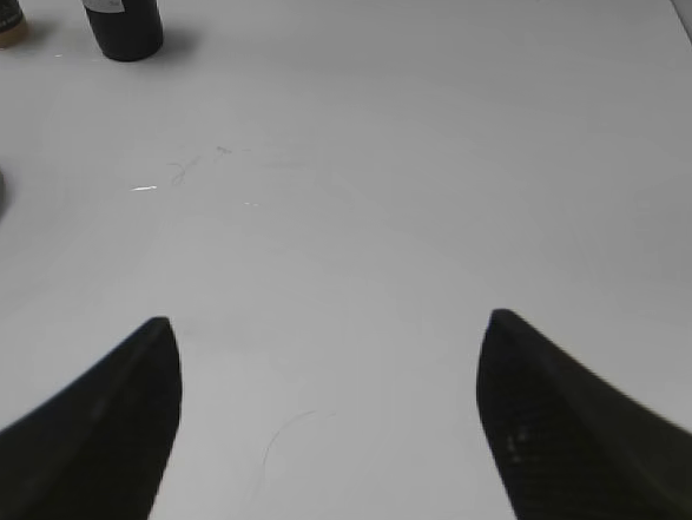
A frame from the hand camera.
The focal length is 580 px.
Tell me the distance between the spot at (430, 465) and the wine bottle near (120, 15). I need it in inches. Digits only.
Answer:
16.6
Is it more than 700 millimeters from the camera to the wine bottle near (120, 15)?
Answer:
No.
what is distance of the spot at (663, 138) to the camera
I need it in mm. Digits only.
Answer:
463
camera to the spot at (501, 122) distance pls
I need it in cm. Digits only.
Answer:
47.3
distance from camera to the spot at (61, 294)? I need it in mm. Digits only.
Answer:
367
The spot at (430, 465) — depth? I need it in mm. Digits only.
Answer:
310
